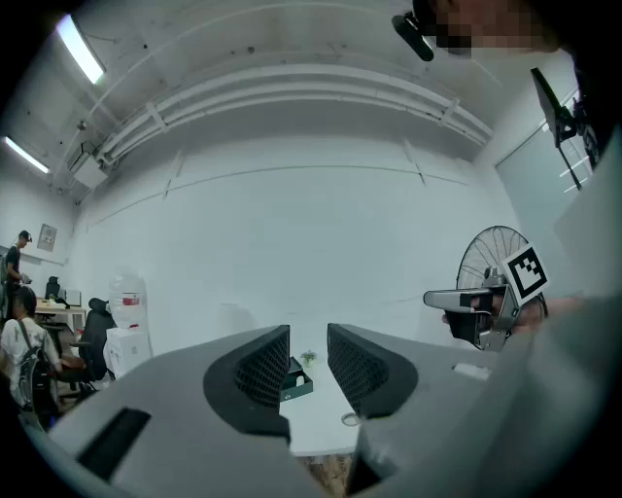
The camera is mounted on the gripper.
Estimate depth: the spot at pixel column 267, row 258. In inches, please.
37.3 in.
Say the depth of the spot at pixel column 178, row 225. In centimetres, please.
101.3 cm.
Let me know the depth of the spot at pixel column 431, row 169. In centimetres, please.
121.0 cm.
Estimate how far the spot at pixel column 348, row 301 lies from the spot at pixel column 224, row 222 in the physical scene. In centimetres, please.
104.8 cm.
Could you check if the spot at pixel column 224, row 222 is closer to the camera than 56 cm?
No.
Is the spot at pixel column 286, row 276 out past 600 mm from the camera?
Yes.
